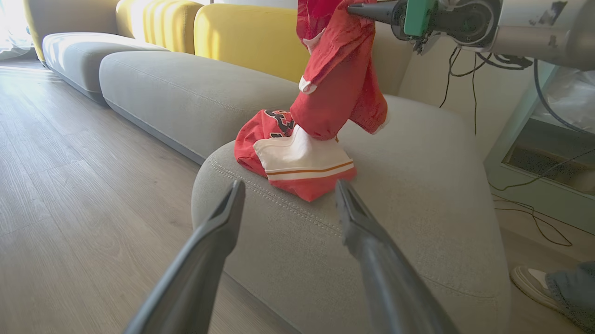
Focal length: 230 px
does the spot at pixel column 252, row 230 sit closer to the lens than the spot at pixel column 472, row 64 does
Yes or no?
yes
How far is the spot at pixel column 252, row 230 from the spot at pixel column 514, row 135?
136.7 centimeters
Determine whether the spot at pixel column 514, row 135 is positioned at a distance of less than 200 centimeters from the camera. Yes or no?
yes
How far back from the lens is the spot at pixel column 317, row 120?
33.6 centimeters
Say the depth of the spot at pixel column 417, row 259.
29.9 centimeters
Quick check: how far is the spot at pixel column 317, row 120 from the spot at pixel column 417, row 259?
23.4 centimeters
